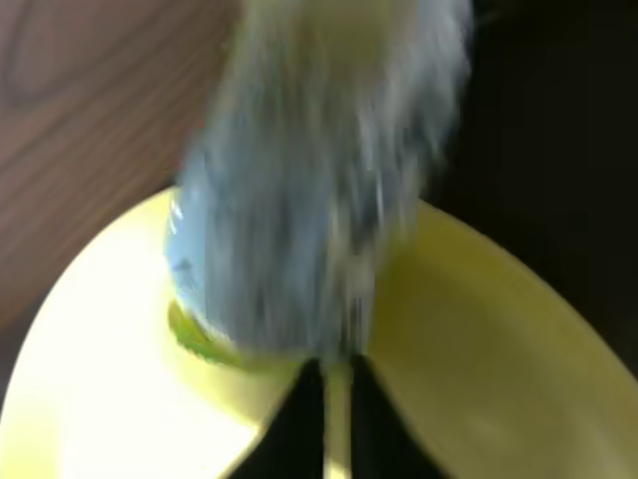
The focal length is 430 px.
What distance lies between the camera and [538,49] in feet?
0.33

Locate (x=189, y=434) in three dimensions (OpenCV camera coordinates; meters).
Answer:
(-0.038, 0.057, 0.127)

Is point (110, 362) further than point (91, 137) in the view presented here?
No

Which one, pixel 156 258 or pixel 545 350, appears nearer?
pixel 545 350

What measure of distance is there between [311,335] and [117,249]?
2.58 inches

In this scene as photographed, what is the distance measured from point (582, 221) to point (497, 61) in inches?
1.72

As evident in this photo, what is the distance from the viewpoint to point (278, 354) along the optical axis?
10.4 centimetres

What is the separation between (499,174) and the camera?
10.3cm

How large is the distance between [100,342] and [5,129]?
0.13 meters

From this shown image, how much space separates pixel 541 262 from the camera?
0.320ft

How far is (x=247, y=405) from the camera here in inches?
4.72

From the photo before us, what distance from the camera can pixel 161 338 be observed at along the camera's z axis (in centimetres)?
12.8

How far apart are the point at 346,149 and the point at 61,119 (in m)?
0.14

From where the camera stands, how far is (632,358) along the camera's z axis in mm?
89

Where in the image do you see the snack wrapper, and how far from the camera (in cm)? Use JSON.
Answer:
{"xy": [305, 173], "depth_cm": 9.7}

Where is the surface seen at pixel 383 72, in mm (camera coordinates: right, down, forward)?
(14, -37, 94)

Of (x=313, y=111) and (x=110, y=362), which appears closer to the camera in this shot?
(x=313, y=111)

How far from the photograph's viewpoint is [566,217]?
0.314 feet
